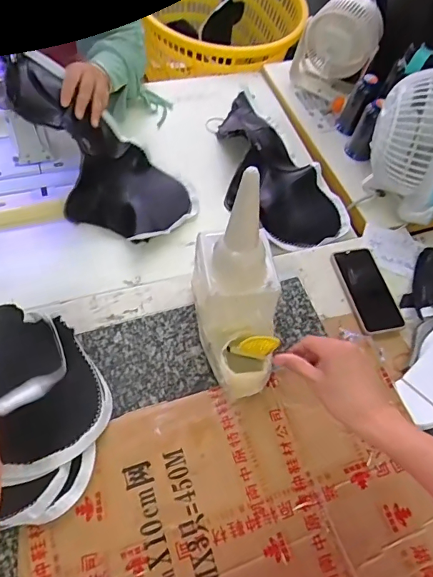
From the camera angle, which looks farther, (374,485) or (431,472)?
(374,485)

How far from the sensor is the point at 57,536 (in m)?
0.503

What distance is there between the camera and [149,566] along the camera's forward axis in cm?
50.3

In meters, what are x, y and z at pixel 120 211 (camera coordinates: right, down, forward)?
(-0.173, -0.138, 0.789)

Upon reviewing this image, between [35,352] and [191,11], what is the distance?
1.415 m

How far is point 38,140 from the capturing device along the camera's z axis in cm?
80.0

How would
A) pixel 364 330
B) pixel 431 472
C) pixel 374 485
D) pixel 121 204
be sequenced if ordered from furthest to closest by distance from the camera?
pixel 121 204
pixel 364 330
pixel 374 485
pixel 431 472

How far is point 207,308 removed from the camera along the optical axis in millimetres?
590

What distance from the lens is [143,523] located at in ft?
1.717

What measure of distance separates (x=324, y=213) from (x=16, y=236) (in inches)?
22.24

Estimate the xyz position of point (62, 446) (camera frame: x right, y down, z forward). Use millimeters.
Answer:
(-189, 194, 537)

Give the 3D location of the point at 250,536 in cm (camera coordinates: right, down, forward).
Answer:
(4.1, 29.8, 53.2)

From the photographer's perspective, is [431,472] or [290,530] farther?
[290,530]

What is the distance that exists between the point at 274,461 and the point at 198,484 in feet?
0.340

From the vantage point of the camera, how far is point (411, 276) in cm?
77.3

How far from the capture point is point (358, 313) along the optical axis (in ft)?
2.344

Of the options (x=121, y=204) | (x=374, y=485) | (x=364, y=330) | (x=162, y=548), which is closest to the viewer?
(x=162, y=548)

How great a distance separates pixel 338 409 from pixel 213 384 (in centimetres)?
19.5

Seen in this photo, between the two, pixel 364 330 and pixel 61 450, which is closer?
pixel 61 450

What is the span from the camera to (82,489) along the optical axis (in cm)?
52.6

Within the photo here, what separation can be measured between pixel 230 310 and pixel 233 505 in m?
0.242

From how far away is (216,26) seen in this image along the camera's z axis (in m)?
1.366

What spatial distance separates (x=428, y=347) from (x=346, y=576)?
1.126 feet
